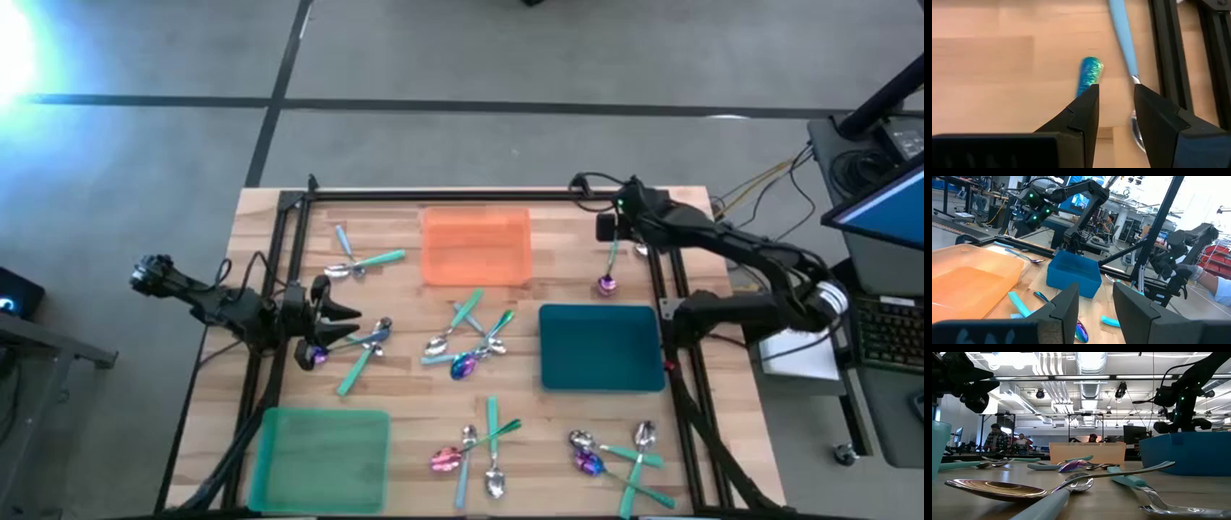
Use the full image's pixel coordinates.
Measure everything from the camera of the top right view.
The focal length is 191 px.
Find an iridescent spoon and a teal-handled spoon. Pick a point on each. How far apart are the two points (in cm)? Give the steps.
Iridescent spoon: pixel (1089, 74), depth ≈ 17.9 cm
Teal-handled spoon: pixel (1122, 34), depth ≈ 19.0 cm
Offset across the image ≈ 5.1 cm
Depth offset = 19.0 − 17.9 = 1.1 cm
Distance = √(offset across the image² + depth offset²) = √(5.1² + 1.1²) = 5.2 cm
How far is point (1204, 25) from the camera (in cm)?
19.8
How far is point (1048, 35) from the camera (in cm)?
18.7
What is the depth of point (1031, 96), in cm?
17.3
